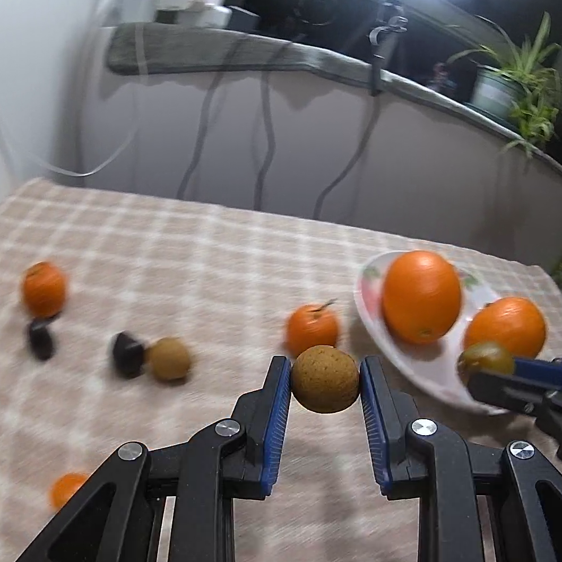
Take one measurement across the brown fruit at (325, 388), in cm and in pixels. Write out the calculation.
Physical size ≈ 2.5 cm
Edges: (325, 345), (325, 413)
Size in pixels = 413 - 345 = 68 px
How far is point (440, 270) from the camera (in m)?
0.234
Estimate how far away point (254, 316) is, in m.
0.236
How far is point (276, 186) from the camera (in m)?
0.529
